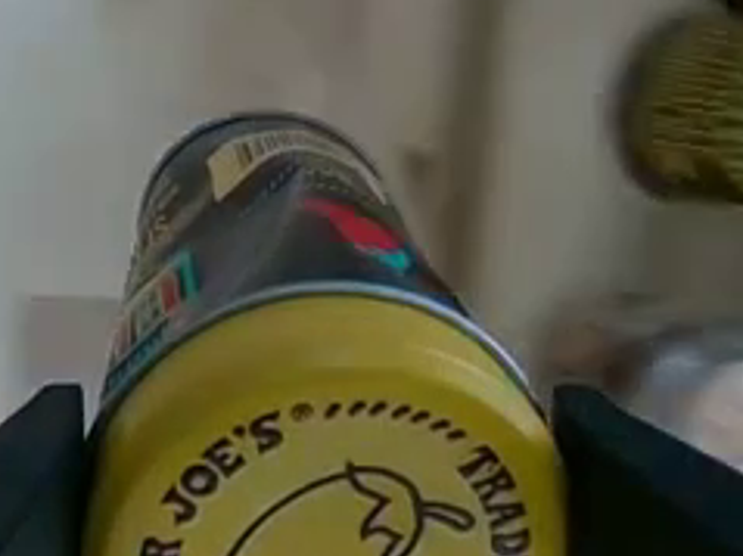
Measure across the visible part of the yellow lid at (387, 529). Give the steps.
Physical size ≈ 4.3 cm
Endpoints: (88, 529), (561, 529)
Size in pixels = 561 - 88 = 473 px
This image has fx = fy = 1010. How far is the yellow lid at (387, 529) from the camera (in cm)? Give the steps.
Distance from the camera = focal length × physical size / size in pixels = 1010 × 4.3 / 473 = 9.2 cm
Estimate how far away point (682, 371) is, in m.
0.218
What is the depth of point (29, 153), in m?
0.276
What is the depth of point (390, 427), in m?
0.088
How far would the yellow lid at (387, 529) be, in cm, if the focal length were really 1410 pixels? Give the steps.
Distance from the camera = focal length × physical size / size in pixels = 1410 × 4.3 / 473 = 12.8 cm
